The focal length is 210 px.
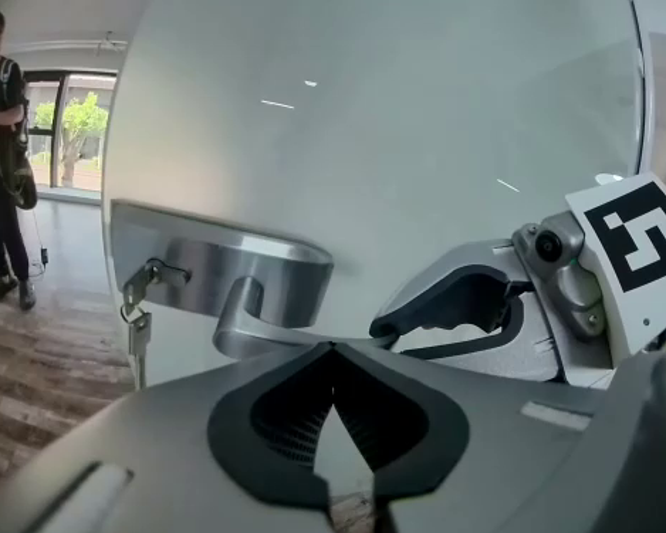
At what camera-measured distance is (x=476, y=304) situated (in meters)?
0.14

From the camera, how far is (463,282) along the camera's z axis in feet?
0.42

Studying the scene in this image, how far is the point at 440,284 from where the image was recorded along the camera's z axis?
0.13m

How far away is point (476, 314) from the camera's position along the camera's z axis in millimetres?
146

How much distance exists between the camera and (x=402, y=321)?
0.439ft

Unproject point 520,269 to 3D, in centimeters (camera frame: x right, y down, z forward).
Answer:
(11.3, 0.5, 10.7)

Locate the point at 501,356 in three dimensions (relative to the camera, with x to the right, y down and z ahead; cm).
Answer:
(8.5, 4.8, 9.0)

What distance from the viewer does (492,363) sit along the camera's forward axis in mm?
92

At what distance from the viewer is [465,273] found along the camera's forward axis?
124 millimetres

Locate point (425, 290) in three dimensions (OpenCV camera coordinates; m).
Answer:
(0.057, 0.016, 0.127)

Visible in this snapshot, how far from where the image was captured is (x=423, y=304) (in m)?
0.13

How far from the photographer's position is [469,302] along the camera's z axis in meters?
0.14
